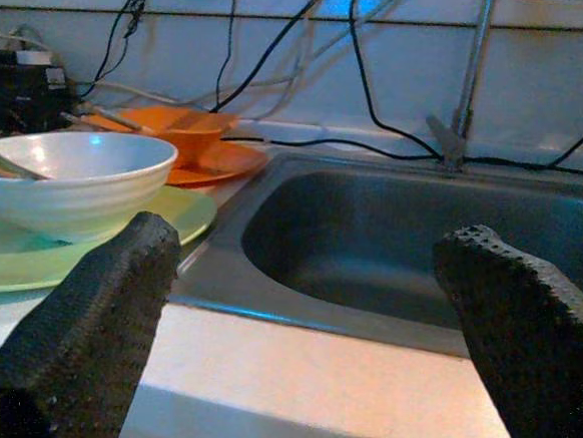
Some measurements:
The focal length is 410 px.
**Looking at this photo, is the surface at (243, 20) or the surface at (19, 195) farther from where the picture was taken?**
the surface at (243, 20)

**So which is further, the surface at (441, 396) or the surface at (477, 229)?**
the surface at (441, 396)

**distance camera the surface at (170, 309)**
9.7 inches

